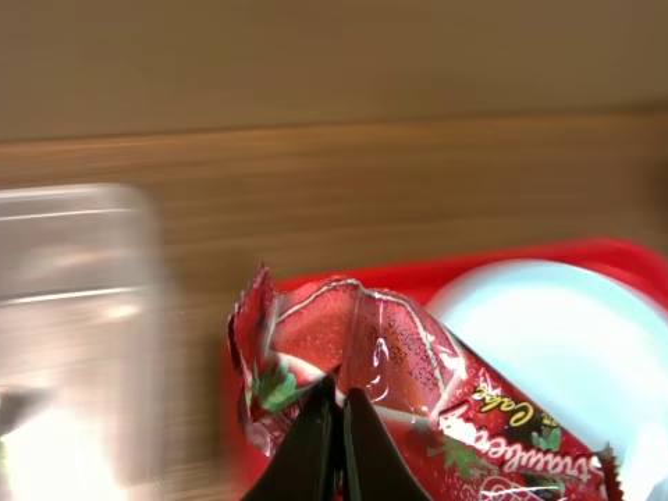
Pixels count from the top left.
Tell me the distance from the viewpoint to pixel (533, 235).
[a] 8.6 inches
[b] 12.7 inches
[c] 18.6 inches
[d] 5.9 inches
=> b
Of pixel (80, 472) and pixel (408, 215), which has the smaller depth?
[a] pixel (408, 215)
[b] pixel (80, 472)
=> b
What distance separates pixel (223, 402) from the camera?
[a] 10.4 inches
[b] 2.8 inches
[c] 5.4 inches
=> a
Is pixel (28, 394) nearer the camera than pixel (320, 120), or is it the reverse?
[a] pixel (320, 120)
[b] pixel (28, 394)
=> b
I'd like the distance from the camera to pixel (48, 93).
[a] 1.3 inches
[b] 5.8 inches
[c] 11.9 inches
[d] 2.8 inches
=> c
